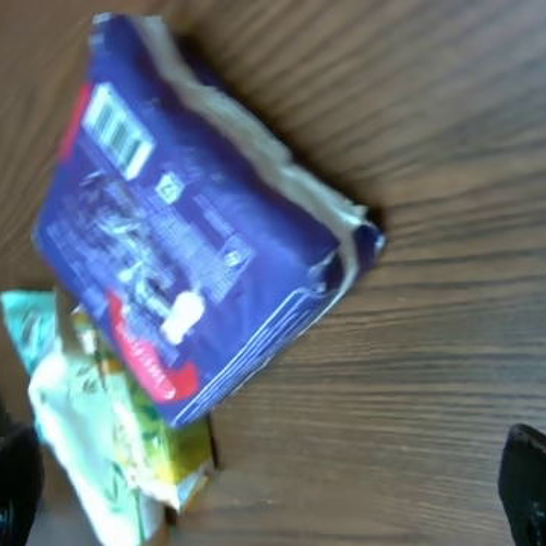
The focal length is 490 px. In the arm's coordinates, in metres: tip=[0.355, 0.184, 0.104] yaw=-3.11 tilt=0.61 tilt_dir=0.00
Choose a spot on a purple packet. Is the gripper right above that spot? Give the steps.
Purple packet: pixel (191, 249)
Going straight down, the gripper lands at: (449, 264)
Gap right in the image ≈ -0.075 m
Gap up in the image ≈ 0.006 m
Image right, in the arm's axes = (cos(yaw), sin(yaw)) = (cos(-3.11), sin(-3.11)) = (-1.000, -0.032)
Image up, in the arm's axes = (-sin(yaw), cos(yaw)) = (0.032, -1.000)
Move = gap right · image right + gap up · image up = -0.075 · (-1.000, -0.032) + 0.006 · (0.032, -1.000) = (0.075, -0.004) m
Target = tip + move = (0.355, 0.184) + (0.075, -0.004) = (0.430, 0.180) m
Distance to move = √(0.075² + (-0.004)²) = 0.075 m
Lined up (within 0.02 m)? 0.075 ≥ 0.02, so no
